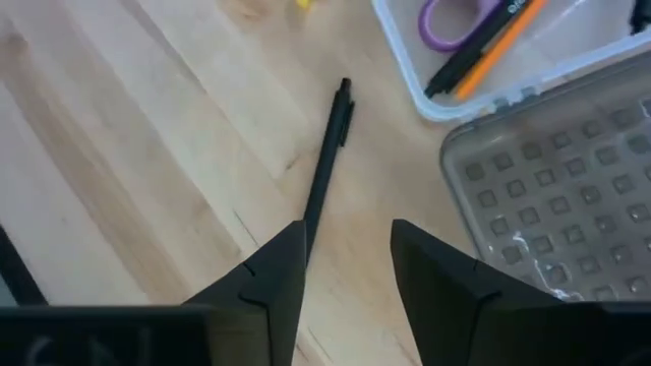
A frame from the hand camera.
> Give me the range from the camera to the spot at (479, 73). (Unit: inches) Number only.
7.1
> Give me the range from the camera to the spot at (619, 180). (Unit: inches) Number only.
7.2
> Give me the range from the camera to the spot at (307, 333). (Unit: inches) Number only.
8.1
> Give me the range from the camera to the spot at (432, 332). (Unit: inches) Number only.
3.0
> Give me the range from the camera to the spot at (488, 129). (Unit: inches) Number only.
7.6
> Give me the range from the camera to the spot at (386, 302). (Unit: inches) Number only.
7.9
